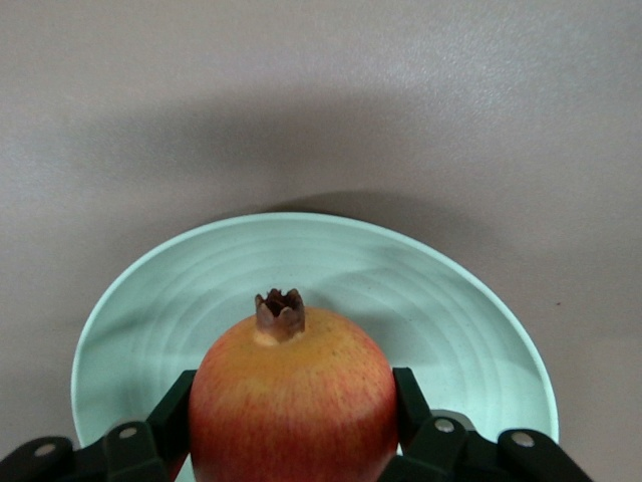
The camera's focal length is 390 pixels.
Point to the plate.
[431, 291]
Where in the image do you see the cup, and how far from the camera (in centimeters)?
This photo doesn't show any cup.
Which one is deeper in the image, the surface at [444, 317] or the fruit at [291, 403]? Answer in a sentence.
It's the surface at [444, 317].
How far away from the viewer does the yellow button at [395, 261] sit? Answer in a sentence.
I can't see the yellow button here.
At what distance from the camera does the surface at [232, 360] appear? Tell me briefly.
12.2 cm.
